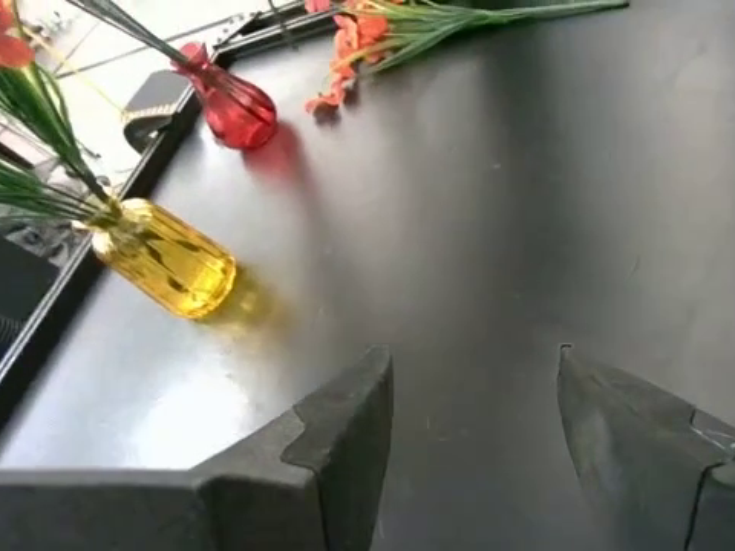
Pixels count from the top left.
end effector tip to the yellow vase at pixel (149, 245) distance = 32.9 centimeters
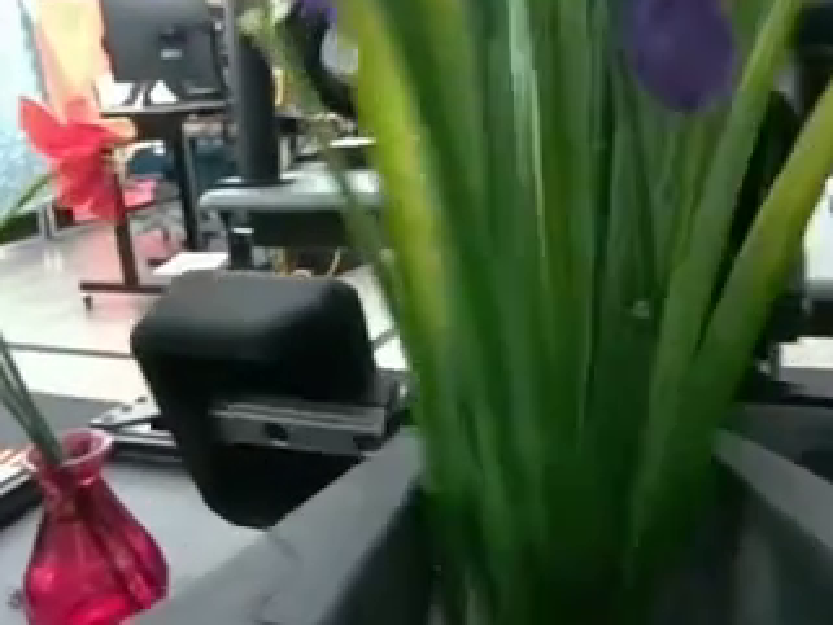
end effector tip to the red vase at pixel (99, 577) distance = 37.8 centimeters
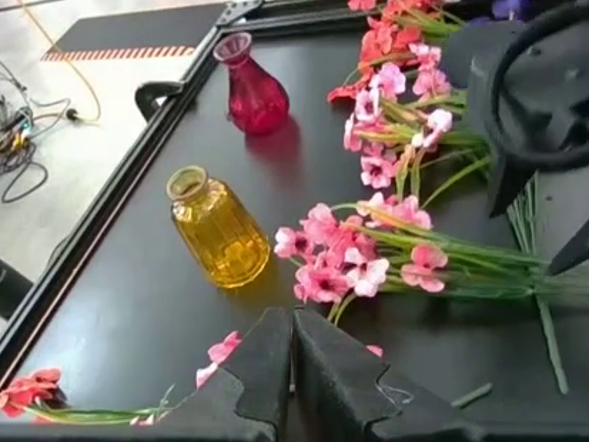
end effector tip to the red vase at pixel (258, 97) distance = 42.6 centimeters
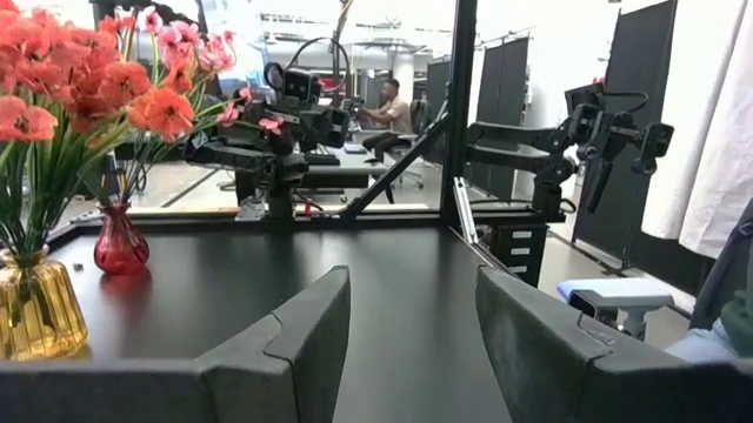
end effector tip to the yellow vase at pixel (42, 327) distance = 43.3 centimeters
